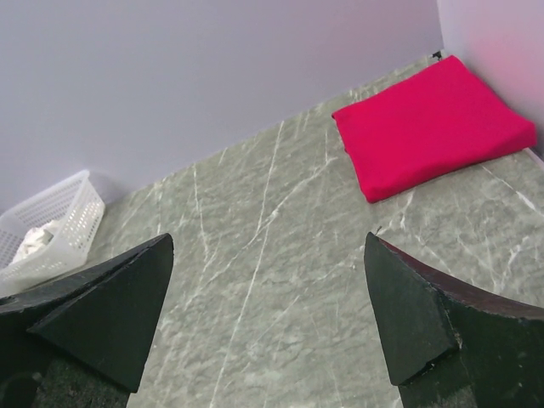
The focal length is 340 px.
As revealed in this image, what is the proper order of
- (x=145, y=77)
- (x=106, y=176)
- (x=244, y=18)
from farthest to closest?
(x=106, y=176) > (x=145, y=77) > (x=244, y=18)

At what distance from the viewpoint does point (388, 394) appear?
0.337m

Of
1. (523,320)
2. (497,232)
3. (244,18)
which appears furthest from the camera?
(244,18)

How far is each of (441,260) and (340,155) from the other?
0.266 meters

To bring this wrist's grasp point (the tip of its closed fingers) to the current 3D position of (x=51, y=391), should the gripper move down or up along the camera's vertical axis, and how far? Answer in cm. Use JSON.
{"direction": "down", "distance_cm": 2.4}

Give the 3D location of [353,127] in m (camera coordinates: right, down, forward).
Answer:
(0.129, -0.131, 0.582)

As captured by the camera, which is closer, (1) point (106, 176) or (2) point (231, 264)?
(2) point (231, 264)

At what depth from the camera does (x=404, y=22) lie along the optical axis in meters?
0.636

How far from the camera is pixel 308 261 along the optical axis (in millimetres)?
485

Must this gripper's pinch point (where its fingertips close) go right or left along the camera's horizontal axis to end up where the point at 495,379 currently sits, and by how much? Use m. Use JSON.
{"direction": "right", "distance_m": 0.045}

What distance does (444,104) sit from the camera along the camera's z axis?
1.716 ft

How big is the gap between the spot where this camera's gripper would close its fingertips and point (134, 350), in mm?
65

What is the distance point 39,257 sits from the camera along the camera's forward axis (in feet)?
2.190

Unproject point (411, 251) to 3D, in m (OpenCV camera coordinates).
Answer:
(0.169, 0.062, 0.424)

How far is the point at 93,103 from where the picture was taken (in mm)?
708

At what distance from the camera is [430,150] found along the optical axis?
0.478 m

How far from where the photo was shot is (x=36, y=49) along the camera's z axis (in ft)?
2.051

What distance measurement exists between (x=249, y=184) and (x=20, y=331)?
1.994 ft

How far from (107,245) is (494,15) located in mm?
833

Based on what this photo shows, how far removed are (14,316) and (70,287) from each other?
25 millimetres

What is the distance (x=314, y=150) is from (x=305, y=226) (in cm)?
17.9

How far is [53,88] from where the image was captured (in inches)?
26.76

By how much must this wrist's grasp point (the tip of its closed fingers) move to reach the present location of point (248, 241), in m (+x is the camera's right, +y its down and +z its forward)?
(-0.046, 0.048, 0.416)

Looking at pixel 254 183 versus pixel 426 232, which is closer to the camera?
pixel 426 232

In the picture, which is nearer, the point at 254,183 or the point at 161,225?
the point at 254,183

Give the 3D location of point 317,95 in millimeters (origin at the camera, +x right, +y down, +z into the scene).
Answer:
(84, -233, 728)

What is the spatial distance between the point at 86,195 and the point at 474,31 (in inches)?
33.50
